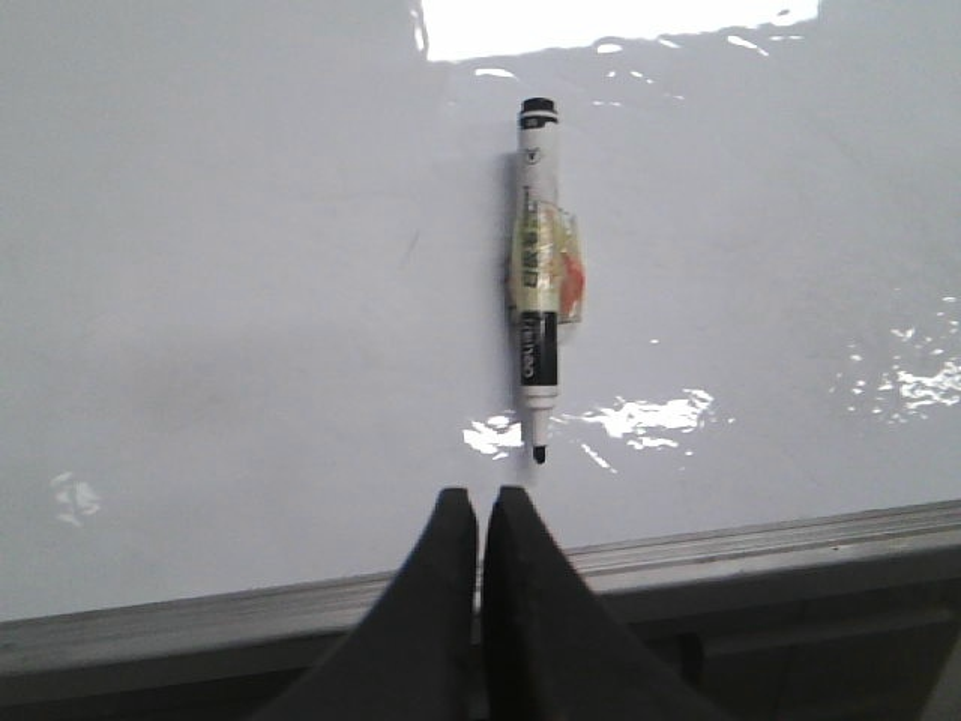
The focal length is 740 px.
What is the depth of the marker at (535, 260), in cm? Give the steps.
True span ≈ 13.5 cm
Endpoints: (534, 98), (537, 463)
Apparent span = √((537 − 534)² + (463 − 98)²) = 365 px
Depth = focal length × true span ÷ apparent span = 740 × 13.5 ÷ 365 = 27.4 cm
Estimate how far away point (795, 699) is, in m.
0.448
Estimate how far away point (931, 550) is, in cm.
29.9
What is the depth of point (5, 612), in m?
0.274
